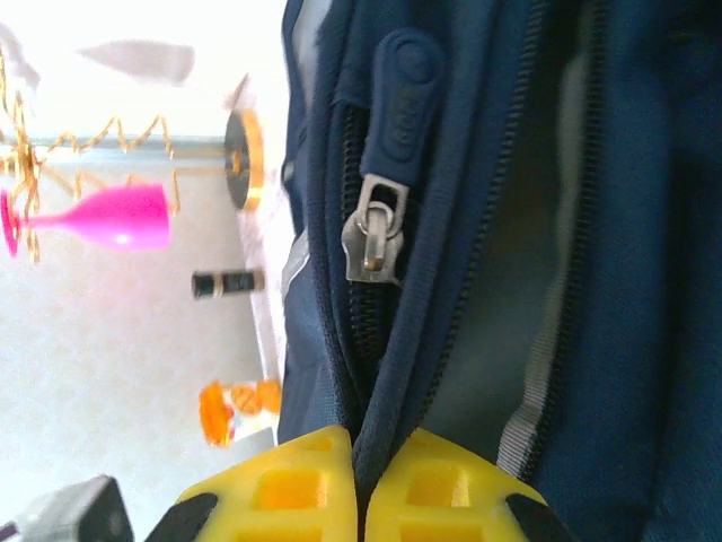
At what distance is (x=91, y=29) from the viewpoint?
522 millimetres

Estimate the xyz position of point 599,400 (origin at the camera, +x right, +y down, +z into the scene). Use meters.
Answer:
(0.064, 0.034, 0.118)

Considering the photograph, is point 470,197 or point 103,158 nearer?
point 470,197

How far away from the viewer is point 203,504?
6.7 centimetres

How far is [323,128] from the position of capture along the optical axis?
9.2 centimetres

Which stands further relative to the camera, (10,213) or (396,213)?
(10,213)

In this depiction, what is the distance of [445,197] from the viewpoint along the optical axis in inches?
3.06

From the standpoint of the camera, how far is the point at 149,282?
30.81 inches

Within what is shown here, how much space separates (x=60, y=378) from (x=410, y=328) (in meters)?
0.80

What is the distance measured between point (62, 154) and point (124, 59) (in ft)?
0.90

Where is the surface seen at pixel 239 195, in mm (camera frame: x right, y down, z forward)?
(-193, -126, 708)

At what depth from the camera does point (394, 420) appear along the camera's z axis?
7.7 cm

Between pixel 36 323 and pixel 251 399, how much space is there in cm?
36.6

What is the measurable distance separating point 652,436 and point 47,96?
2.596 ft

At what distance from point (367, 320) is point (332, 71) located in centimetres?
5.1

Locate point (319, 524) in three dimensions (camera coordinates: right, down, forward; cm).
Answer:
(-0.6, 3.5, 6.2)

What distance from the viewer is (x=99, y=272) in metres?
0.75

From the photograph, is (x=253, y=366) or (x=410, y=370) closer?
(x=410, y=370)

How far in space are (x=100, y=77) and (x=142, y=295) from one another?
0.35m

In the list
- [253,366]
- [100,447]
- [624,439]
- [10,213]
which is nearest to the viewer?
[624,439]

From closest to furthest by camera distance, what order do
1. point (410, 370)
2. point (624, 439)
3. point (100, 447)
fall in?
point (410, 370), point (624, 439), point (100, 447)

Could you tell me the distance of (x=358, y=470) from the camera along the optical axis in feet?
0.26

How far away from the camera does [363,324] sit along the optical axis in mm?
91
